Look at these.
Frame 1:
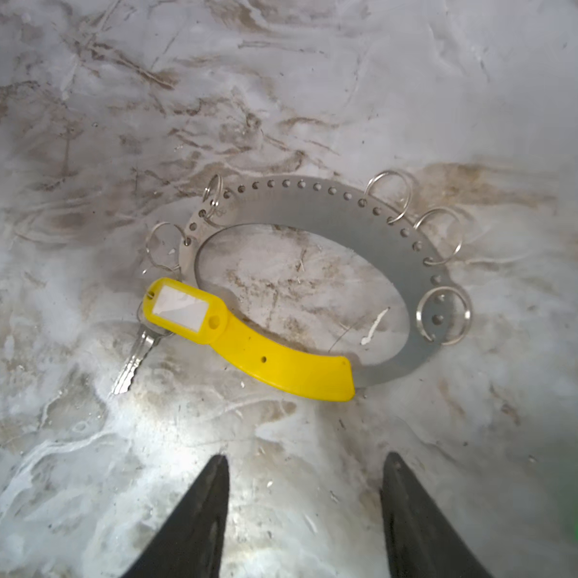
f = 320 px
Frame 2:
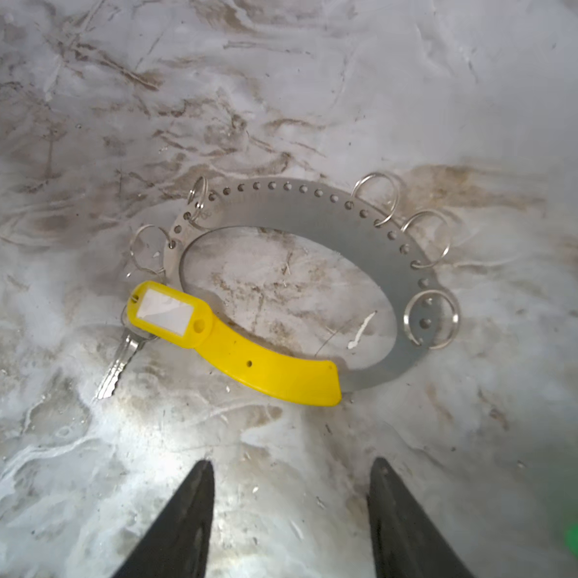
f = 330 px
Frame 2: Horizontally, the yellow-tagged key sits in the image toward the left.
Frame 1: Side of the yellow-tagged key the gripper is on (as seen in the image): right
